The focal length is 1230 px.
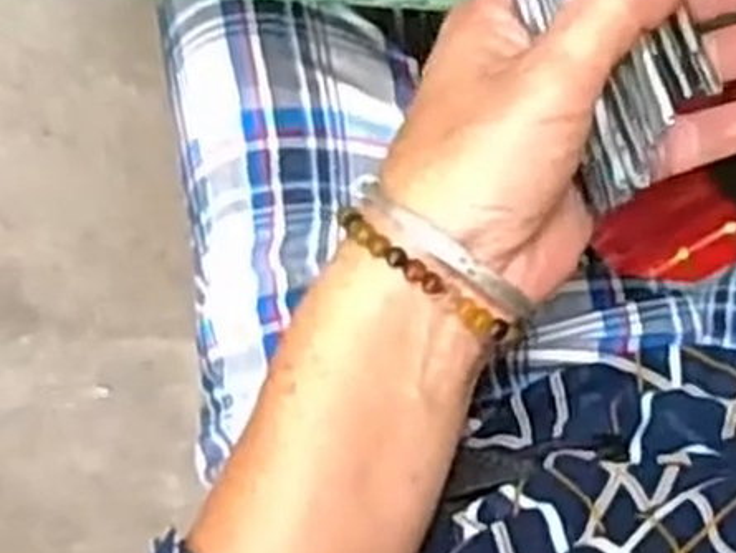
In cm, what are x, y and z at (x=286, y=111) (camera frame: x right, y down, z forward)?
(-3.3, -6.7, 51.2)

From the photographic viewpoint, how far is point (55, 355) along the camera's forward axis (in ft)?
3.620

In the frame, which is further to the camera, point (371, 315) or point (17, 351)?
point (17, 351)

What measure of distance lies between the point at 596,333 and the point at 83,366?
0.733 m

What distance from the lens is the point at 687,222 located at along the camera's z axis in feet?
1.885

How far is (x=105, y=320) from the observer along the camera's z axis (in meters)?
1.117

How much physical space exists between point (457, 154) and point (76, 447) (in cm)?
87.6

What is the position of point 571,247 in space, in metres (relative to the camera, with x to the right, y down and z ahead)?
(0.058, -0.008, 0.350)

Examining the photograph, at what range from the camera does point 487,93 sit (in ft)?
1.056

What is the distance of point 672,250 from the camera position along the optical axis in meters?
0.561

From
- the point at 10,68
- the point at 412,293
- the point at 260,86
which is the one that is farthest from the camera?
the point at 10,68

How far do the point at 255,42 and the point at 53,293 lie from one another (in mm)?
629

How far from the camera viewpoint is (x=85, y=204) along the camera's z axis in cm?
108.8

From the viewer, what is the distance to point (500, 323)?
12.86 inches

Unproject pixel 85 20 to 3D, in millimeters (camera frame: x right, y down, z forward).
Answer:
(-231, -209, 1053)

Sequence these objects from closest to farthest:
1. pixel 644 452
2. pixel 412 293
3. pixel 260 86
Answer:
pixel 412 293
pixel 644 452
pixel 260 86

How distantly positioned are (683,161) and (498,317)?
0.077m

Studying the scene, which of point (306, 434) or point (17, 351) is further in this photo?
point (17, 351)

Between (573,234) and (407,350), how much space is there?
0.200 ft

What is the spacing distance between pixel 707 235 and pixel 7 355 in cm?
70.9

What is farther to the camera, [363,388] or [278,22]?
[278,22]

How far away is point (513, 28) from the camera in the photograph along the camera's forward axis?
0.337 metres

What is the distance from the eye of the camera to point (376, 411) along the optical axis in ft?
1.090
